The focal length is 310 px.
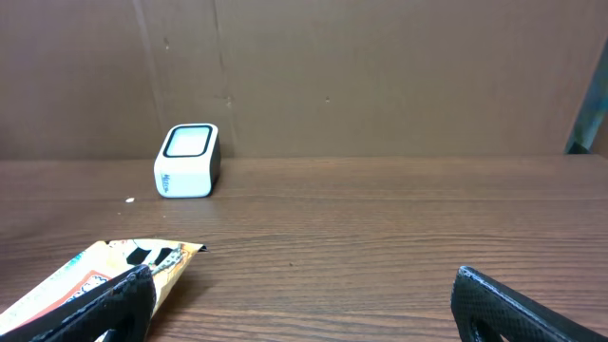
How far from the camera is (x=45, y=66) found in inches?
23.45

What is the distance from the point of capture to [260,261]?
0.37 meters

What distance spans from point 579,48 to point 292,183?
55.5cm

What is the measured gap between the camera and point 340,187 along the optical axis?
0.52 metres

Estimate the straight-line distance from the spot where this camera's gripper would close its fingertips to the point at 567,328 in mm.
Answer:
63

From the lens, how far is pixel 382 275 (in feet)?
1.12

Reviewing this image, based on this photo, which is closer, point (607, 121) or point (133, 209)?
point (133, 209)

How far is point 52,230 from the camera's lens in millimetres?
436

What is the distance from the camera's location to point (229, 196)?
1.675 ft

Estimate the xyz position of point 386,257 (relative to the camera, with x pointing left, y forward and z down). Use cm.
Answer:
(-10.1, 36.6, 10.5)

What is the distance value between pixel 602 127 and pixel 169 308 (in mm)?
801

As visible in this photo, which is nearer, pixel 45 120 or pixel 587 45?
pixel 587 45

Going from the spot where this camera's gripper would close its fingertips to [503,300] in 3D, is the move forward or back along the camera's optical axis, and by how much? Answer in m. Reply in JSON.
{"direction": "back", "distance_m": 0.023}

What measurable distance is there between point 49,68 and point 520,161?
938 mm

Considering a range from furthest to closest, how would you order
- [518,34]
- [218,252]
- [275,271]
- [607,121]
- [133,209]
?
[607,121] → [518,34] → [133,209] → [218,252] → [275,271]

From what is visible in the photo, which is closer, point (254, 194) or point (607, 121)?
point (254, 194)

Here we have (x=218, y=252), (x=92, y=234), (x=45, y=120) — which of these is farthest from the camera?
(x=45, y=120)

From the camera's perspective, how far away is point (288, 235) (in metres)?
0.41

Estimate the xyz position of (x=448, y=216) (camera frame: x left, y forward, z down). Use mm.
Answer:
(-211, 439, 66)

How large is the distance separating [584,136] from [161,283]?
776 mm

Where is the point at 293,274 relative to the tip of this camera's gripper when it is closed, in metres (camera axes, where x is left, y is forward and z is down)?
(0.009, 0.253, 0.083)

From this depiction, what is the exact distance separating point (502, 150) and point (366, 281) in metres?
0.47

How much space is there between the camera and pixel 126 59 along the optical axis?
58.3cm

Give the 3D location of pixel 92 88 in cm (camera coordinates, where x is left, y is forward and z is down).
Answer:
(41.7, 61.0, -16.2)

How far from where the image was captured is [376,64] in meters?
0.56

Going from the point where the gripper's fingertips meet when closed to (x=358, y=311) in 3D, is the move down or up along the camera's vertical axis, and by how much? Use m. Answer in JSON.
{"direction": "down", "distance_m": 0.104}

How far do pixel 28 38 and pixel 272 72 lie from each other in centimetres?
46.2
